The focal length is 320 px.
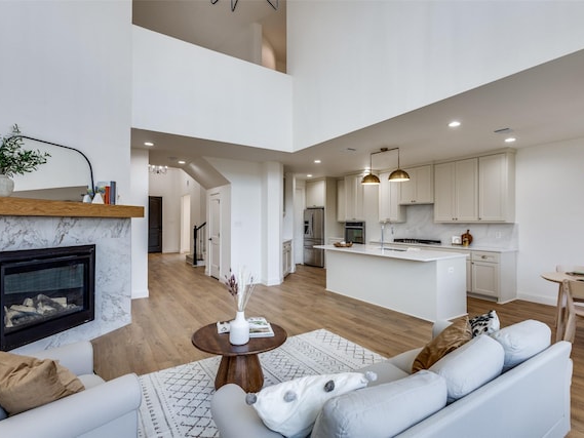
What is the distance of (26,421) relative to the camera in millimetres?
1255

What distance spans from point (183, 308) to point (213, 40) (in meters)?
6.09

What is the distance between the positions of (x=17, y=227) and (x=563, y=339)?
5699 mm

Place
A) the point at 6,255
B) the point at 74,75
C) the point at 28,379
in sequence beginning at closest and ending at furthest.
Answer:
the point at 28,379, the point at 6,255, the point at 74,75

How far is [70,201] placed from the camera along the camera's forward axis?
358 centimetres

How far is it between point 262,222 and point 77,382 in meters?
5.32

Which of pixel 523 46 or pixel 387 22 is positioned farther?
pixel 387 22

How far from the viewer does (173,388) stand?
2.63 metres

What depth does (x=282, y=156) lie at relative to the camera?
6.06m

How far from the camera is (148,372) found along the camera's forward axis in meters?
2.91

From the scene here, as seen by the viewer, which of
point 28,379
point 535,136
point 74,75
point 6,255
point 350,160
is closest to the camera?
point 28,379

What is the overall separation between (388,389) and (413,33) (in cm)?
365

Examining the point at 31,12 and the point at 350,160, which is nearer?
the point at 31,12

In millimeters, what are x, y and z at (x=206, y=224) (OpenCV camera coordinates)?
(-2128, 130, 8049)

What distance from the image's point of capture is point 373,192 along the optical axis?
7809 millimetres

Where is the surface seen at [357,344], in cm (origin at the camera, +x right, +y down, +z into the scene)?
(72, 136, 345)

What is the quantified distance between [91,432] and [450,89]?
3.71 meters

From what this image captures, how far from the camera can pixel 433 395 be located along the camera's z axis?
3.99ft

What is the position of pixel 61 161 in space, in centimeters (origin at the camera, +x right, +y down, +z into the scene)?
(-253, -63, 356)

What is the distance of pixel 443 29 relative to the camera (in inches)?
125

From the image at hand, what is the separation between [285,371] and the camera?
286cm

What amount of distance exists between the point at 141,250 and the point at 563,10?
5.99 meters
